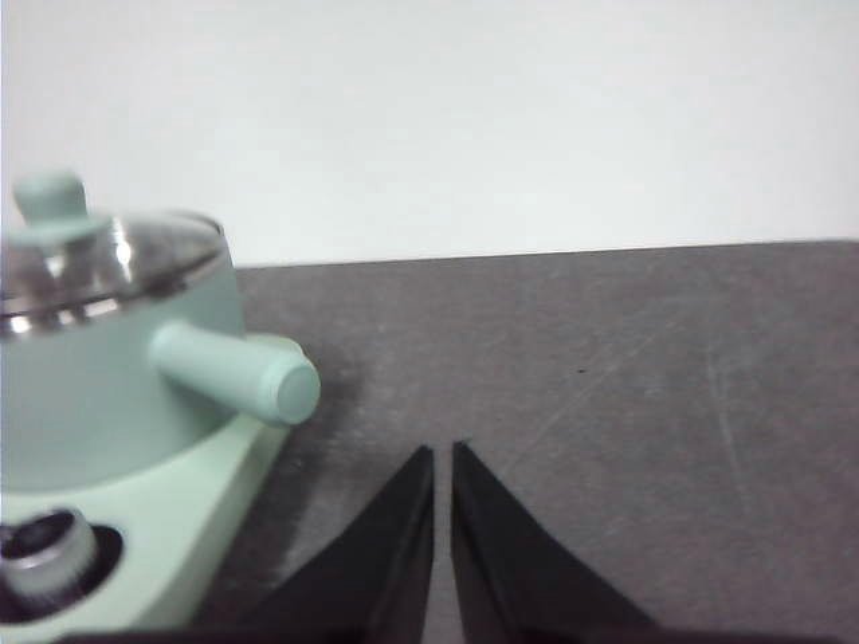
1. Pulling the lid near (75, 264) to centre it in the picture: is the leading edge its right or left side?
right
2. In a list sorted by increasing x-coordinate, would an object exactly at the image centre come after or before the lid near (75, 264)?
after
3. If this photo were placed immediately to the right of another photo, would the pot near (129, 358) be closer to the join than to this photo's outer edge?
yes
